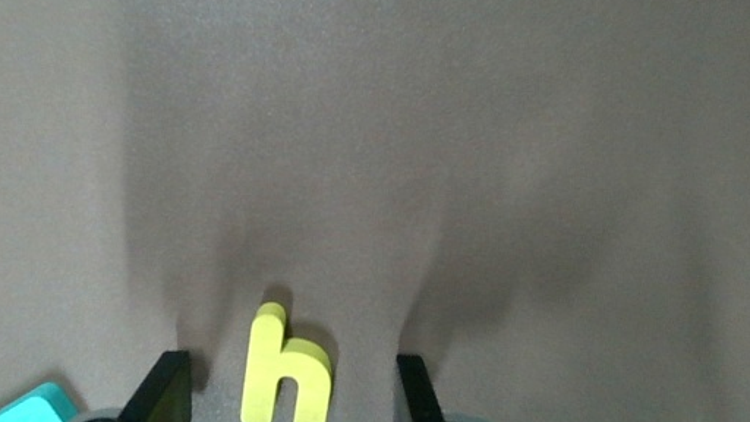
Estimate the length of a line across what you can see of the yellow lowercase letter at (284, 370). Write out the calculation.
Real size ≈ 2.3 cm
Opposite edges: (245, 365), (332, 377)
Size in the image = √((332 - 245)² + (377 - 365)²) = 88 px
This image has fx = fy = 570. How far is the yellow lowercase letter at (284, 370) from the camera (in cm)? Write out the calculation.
Depth = focal length · real size / size in the image = 570 · 2.3 / 88 = 14.9 cm
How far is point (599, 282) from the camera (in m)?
0.148
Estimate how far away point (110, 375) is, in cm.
16.0
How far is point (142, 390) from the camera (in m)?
0.138
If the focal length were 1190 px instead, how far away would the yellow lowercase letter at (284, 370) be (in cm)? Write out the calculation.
Depth = focal length · real size / size in the image = 1190 · 2.3 / 88 = 31.1 cm
